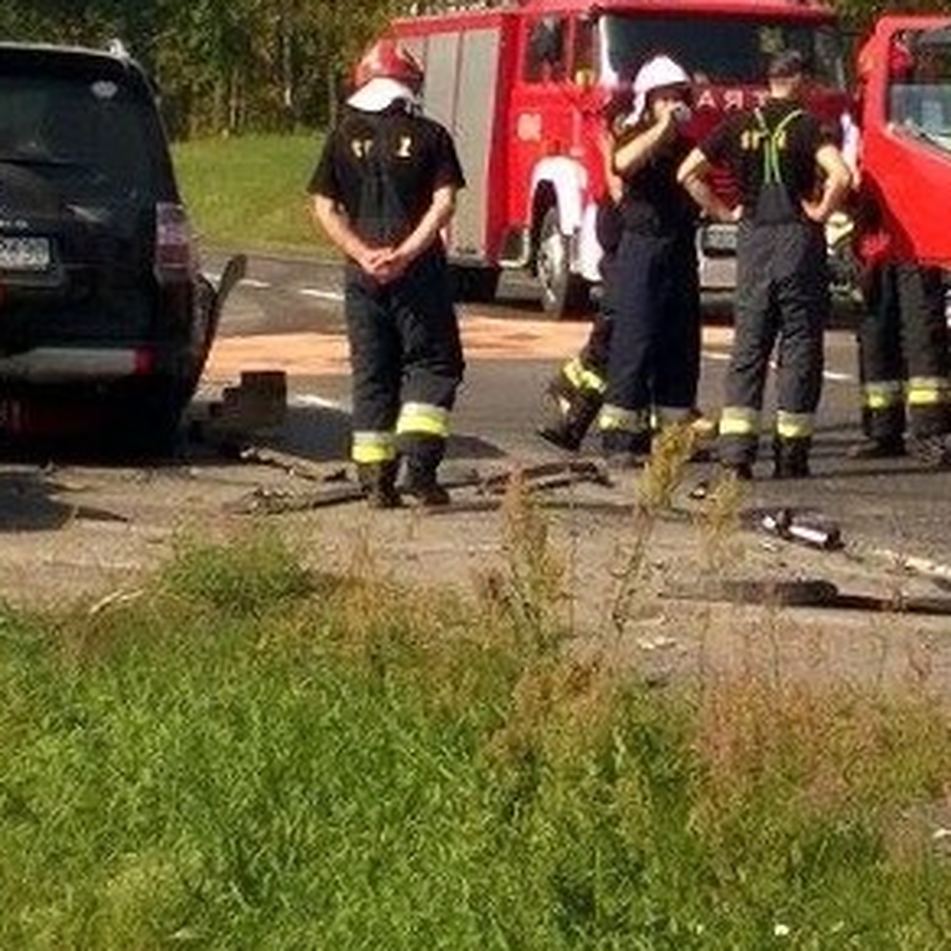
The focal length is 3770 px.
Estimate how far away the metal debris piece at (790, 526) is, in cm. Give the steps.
Edges: (746, 518), (845, 542)
Actual size ≈ 38.4 cm
Apparent size = √((845 - 746)² + (542 - 518)²) = 102 px
Distance = focal length · actual size / apparent size = 3770 · 38.4 / 102 = 1419.3 cm
